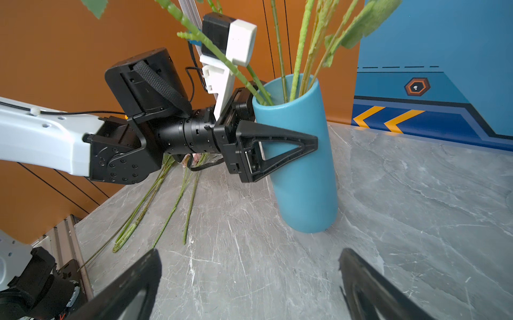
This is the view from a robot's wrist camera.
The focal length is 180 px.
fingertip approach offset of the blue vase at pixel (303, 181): 12.7 centimeters.
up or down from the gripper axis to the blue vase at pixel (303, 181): Down.
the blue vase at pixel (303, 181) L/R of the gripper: Right.
